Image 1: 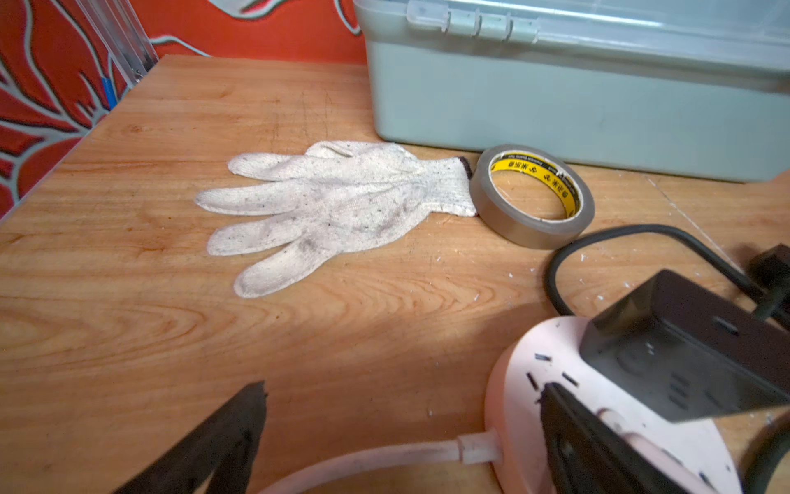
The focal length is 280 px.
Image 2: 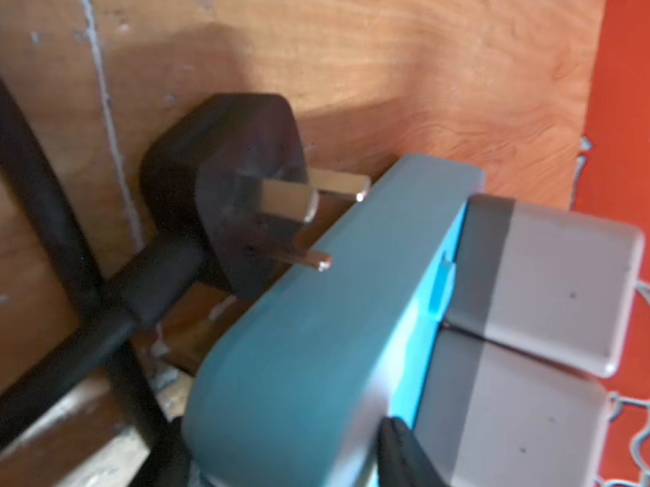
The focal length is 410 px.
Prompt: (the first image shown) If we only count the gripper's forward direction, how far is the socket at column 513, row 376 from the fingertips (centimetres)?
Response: 2.9

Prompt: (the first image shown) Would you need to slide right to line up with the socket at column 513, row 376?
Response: Yes.

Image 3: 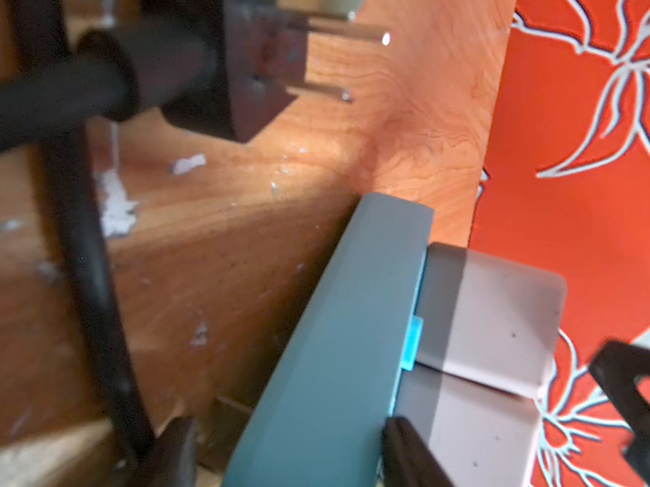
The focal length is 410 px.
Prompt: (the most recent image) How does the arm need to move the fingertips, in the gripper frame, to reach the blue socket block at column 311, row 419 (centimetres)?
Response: right: 0.7 / up: 0.5 / forward: 0.0

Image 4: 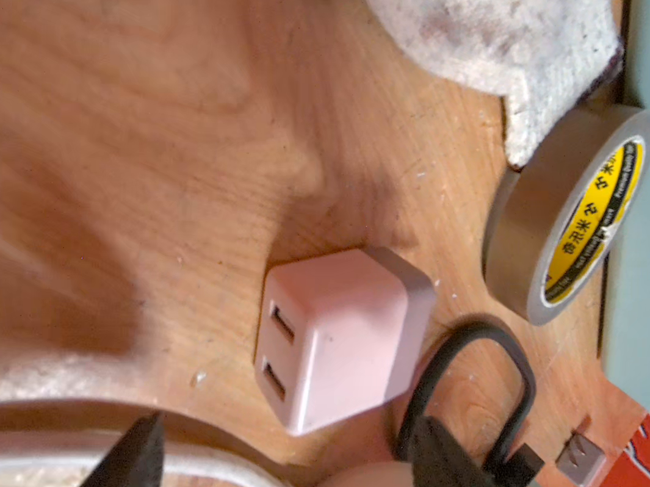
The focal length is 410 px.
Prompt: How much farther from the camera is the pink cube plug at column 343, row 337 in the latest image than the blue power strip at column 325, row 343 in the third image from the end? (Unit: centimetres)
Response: 2.4

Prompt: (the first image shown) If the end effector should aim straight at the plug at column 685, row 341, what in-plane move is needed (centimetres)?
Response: right: 10.4 / up: 1.2

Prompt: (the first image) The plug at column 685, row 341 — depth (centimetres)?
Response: 10.0

